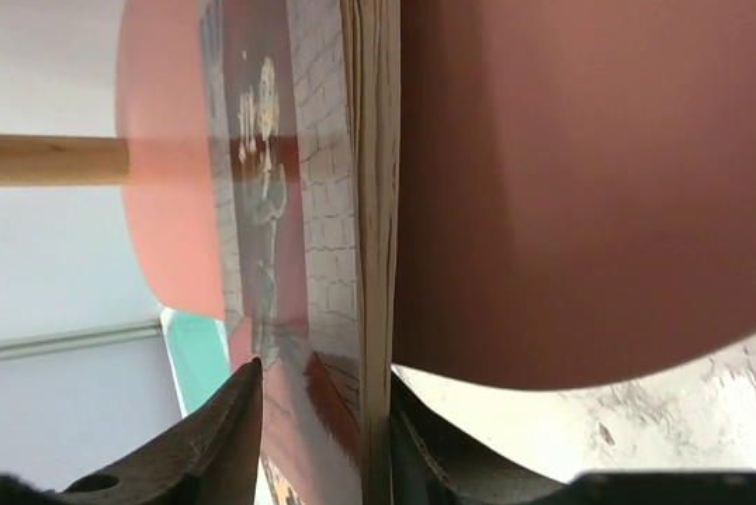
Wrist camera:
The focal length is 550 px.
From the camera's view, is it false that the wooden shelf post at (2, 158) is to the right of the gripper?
yes
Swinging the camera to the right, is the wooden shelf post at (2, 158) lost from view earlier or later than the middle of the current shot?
earlier
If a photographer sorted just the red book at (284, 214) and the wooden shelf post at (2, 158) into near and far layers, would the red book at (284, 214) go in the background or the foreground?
the foreground
